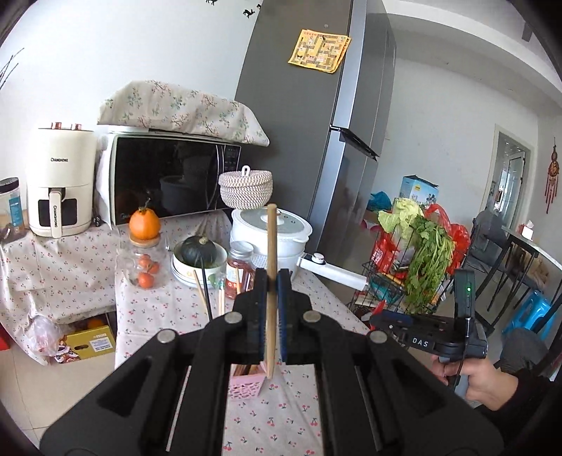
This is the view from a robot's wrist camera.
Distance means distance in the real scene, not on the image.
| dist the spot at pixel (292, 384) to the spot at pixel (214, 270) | 32.1 centimeters |
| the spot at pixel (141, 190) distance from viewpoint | 51.5 centimeters |
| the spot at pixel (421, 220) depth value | 46.5 centimeters |
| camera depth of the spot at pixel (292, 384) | 32.2 centimeters |
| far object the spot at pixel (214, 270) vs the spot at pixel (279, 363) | the spot at pixel (214, 270) |
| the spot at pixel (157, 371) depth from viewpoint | 4.5 centimeters |
